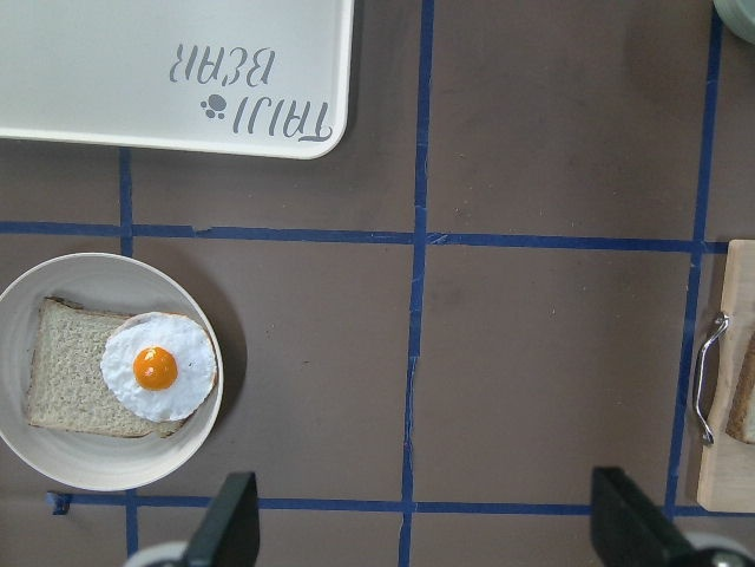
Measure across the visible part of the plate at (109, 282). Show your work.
Actual size ≈ 19.8 cm
Edge pixels: (111, 254), (111, 490)
Apparent size = 490 - 254 = 236 px
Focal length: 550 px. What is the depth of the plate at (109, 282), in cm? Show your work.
Depth = focal length · actual size / apparent size = 550 · 19.8 / 236 = 46.1 cm
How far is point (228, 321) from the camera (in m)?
0.466
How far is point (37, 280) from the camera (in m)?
0.440
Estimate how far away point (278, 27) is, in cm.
43.8
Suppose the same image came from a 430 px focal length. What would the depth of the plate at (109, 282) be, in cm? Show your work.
Depth = focal length · actual size / apparent size = 430 · 19.8 / 236 = 36.1 cm
